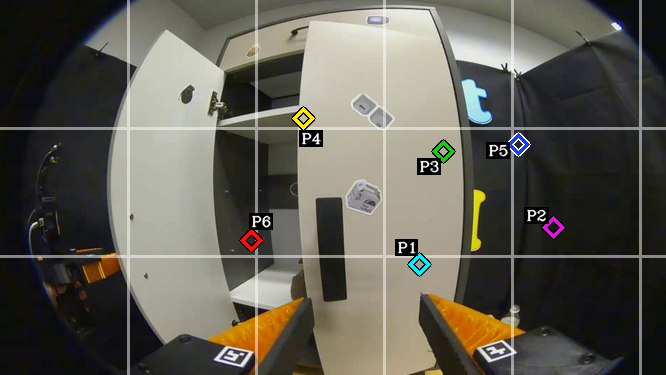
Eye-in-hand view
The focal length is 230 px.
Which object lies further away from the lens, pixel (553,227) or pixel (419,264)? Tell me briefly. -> My answer is pixel (553,227).
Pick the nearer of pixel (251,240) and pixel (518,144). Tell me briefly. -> The closer one is pixel (251,240).
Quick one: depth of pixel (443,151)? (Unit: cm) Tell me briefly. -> I'd say 32.7 cm.
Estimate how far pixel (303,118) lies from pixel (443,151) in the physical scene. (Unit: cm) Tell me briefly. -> 23.2 cm
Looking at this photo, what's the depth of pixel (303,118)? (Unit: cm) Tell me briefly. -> It's 34.4 cm away.
